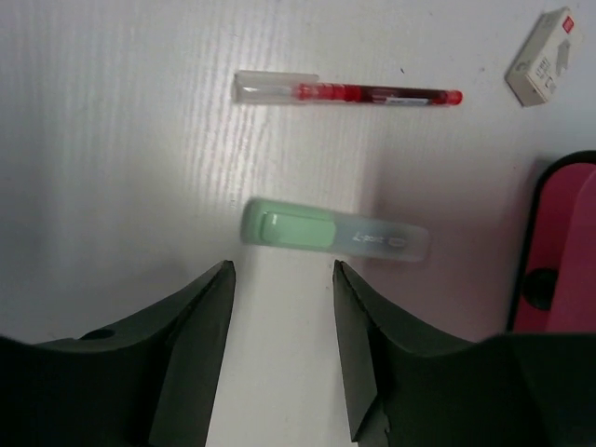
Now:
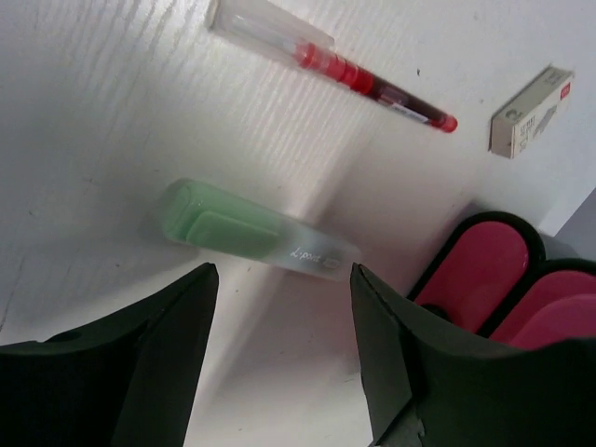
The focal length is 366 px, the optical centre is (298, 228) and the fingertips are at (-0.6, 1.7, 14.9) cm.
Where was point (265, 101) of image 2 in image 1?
[290, 132]
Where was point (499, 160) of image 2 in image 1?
[538, 109]
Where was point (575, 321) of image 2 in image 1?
out of view
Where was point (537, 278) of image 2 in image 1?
out of view
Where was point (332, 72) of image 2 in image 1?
[324, 95]
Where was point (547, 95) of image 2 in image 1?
[548, 36]
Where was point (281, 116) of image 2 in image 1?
[305, 139]
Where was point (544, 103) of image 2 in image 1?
[549, 43]
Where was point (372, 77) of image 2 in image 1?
[359, 87]
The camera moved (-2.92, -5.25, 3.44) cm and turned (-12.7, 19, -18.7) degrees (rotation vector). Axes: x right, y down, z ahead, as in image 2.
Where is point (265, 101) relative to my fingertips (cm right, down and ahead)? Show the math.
Match in image 1: (290, 132)
Lens distortion: small
Without the rotation = (290, 132) rotated by (12.7, -19, 18.7) degrees = (210, 13)
Shift in y = 13 - 101 = -88 px
Pixels from centre = 13 - 228 = -215 px
Depth = (focal length · move down - pixels from centre · move ahead) / shift = (366 · (-5.25) - (-215) · 3.44) / (-88) = (-1921.5 - (-739.6)) / (-88) = -1181.9 / (-88) = 13.4 cm
Right of the camera = (x - centre x) · depth / focal length = (265 - 298) · 13.4 / 366 = -1.2 cm
Down from the camera = (y - centre y) · depth / focal length = (101 - 228) · 13.4 / 366 = -4.6 cm
From the fingertips = (right, down, depth) - fingertips = (-1.2, -4.6, 13.4) - (-0.6, 1.7, 14.9) = (-0.6, -6.3, -1.5) cm
Between the fingers? no
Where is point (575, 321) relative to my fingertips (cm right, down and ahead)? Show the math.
Match in image 1: out of view, so can't triangulate
Depth ≈ 21.8 cm
Right of the camera ≈ 16.7 cm
Down from the camera ≈ 5.6 cm
From the fingertips = (right, down, depth) - fingertips = (16.7, 5.6, 21.8) - (-0.6, 1.7, 14.9) = (17.3, 3.9, 6.9) cm
Between the fingers? no
